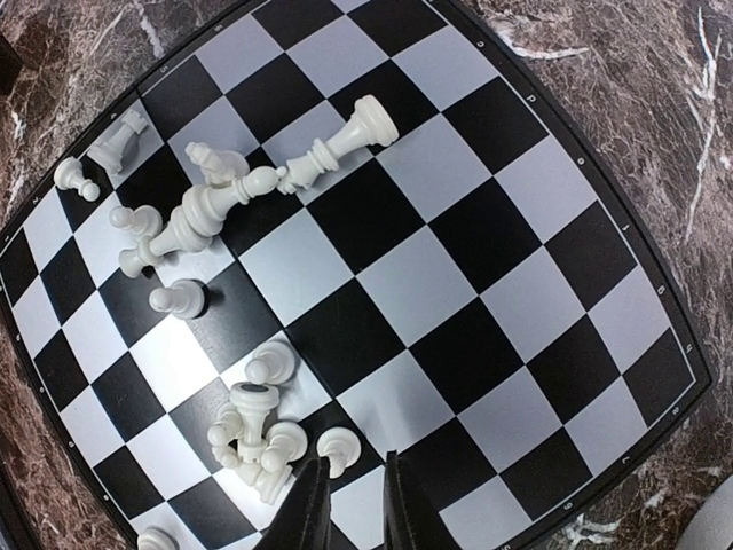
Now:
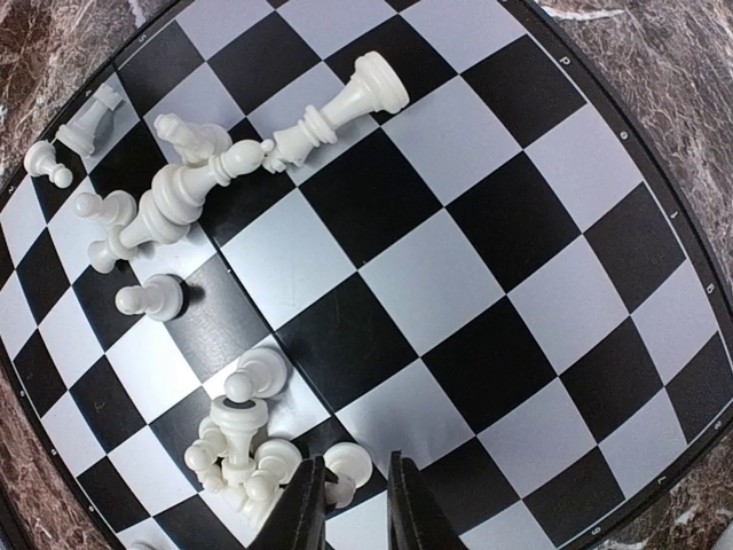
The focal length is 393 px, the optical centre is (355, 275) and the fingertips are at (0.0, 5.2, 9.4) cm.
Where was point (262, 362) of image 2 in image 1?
[275, 353]
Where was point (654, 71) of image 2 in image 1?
[614, 102]
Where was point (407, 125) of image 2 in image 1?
[396, 156]
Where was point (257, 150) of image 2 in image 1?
[272, 175]
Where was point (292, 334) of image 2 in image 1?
[300, 329]
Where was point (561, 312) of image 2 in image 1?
[526, 310]
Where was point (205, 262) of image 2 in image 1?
[225, 269]
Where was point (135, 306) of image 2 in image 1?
[167, 304]
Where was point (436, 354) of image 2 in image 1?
[421, 346]
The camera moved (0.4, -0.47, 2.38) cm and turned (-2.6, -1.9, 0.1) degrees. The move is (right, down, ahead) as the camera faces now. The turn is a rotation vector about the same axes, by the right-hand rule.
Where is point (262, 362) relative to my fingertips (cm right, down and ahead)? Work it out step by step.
Same point in image 1: (275, 353)
Lens distortion: small
With the camera's turn undone = (275, 353) rotated by (2.6, 1.9, -0.1) degrees = (289, 334)
Shift in y = 334 - 362 = -28 px
Pixels from centre = 334 - 275 = 59 px
Depth = (focal length * move down - pixels from centre * move ahead) / shift = (393 * (-0.47) - 59 * 2.38) / (-28) = (-184.71 - 140.42) / (-28) = -325.13 / (-28) = 11.6 cm
Right of the camera = (x - centre x) * depth / focal length = (262 - 355) * 11.6 / 393 = -2.7 cm
Down from the camera = (y - centre y) * depth / focal length = (362 - 275) * 11.6 / 393 = 2.6 cm
Offset = (right, down, depth) - fingertips = (-2.7, 2.6, 11.6) - (0.0, 5.2, 9.4) = (-2.7, -2.6, 2.2) cm
Is that point where the fingertips would close? no
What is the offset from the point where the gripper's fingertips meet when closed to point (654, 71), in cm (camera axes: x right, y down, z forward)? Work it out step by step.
Same point in image 1: (614, 102)
Lens distortion: too large to triangulate
Depth: about 11.7 cm
Right of the camera: about 12.6 cm
Down from the camera: about -8.6 cm
Offset = (right, down, depth) - fingertips = (12.6, -8.6, 11.7) - (0.0, 5.2, 9.4) = (12.6, -13.8, 2.3) cm
Is that point where the fingertips would close? no
